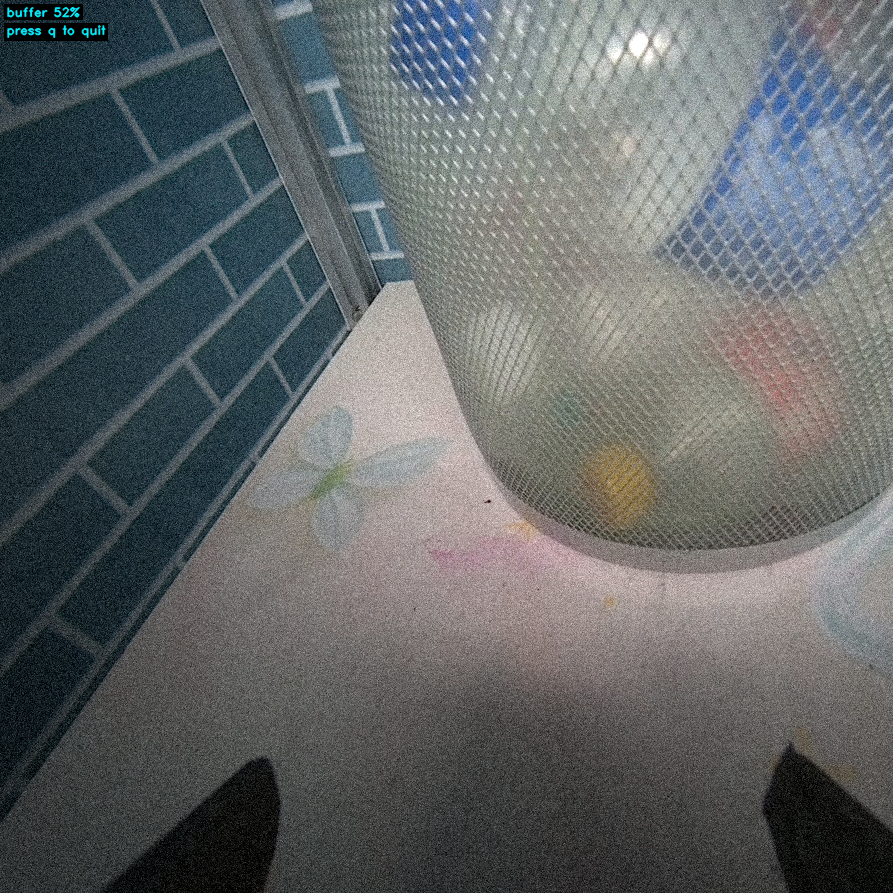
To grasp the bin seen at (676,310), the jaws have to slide right.
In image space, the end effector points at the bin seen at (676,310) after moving up.
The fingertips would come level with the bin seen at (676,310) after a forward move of 63 mm.
